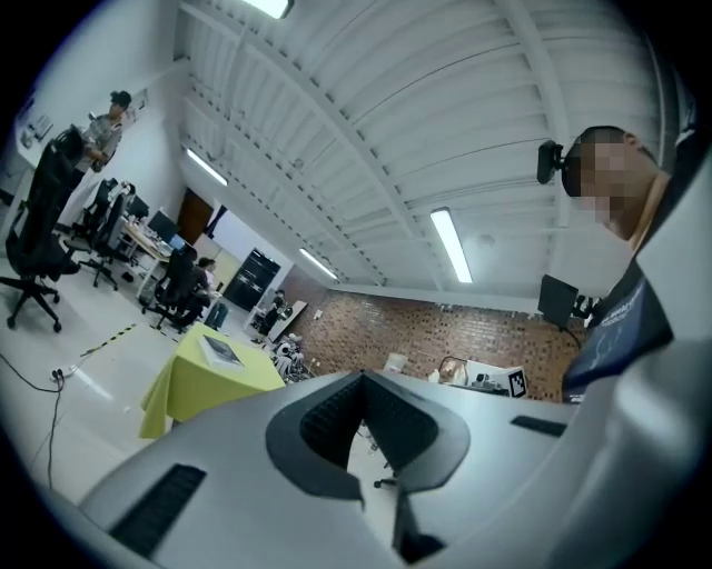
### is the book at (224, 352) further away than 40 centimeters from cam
yes

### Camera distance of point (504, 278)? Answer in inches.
82.6 inches

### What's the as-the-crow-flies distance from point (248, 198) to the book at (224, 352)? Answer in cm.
396.2 centimeters

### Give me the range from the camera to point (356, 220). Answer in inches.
105.7 inches

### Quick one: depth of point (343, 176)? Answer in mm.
2001 millimeters

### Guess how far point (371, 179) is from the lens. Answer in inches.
64.6 inches

